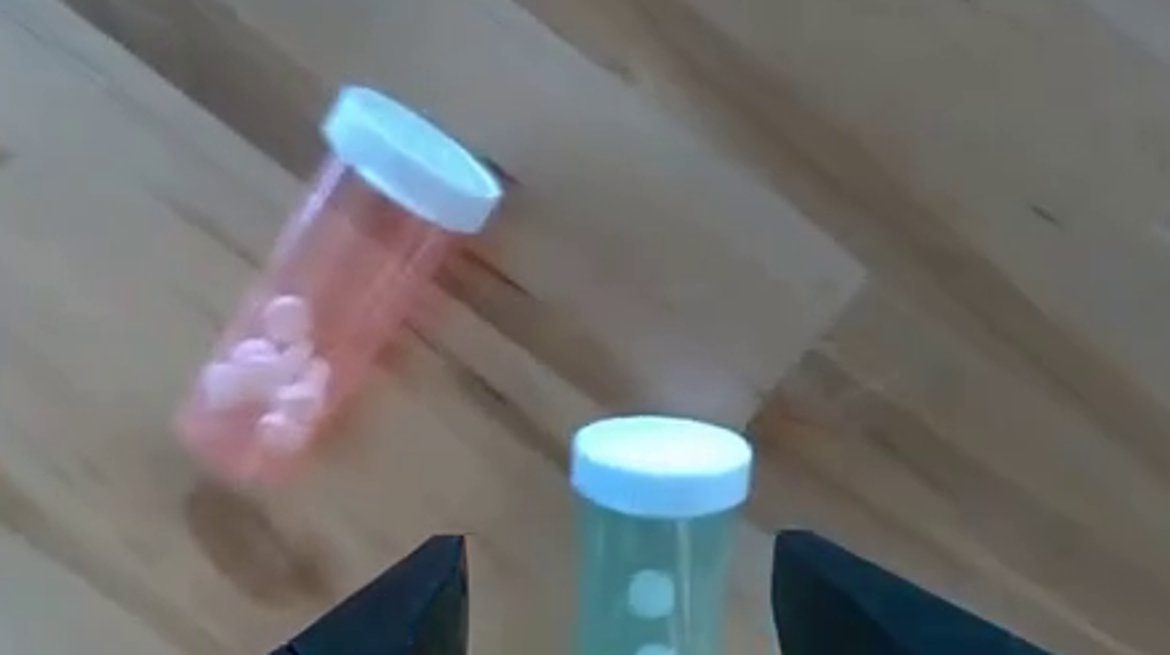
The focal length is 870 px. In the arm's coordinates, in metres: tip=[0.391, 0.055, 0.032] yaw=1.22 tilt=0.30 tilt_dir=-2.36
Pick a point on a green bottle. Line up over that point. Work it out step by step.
Green bottle: at (648, 613)
Where the gripper would land: (659, 522)
Error right in the image ≈ -0.003 m
Error up in the image ≈ -0.021 m
Image right, in the arm's axes = (cos(yaw), sin(yaw)) = (cos(1.22), sin(1.22)) = (0.344, 0.939)
Image up, in the arm's axes = (-sin(yaw), cos(yaw)) = (-0.939, 0.344)
Move = error right * image right + error up * image up = -0.003 * (0.344, 0.939) + (-0.021) * (-0.939, 0.344) = (0.019, -0.010) m
Target = tip + move = (0.391, 0.055) + (0.019, -0.010) = (0.410, 0.045) m
Length of the move = sqrt(0.019^2 + (-0.010)^2) = 0.021 m
Already lined up (within 0.02 m)? 0.021 >= 0.02, so no
